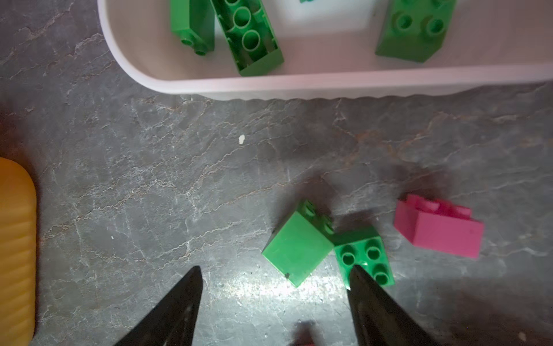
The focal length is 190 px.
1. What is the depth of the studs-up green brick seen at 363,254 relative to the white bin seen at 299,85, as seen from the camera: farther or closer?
farther
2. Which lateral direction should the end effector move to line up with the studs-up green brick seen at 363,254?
right
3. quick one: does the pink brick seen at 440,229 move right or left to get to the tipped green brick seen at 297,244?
left
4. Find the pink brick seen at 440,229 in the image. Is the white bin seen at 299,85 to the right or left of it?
left
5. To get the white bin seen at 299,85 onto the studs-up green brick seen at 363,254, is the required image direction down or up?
down
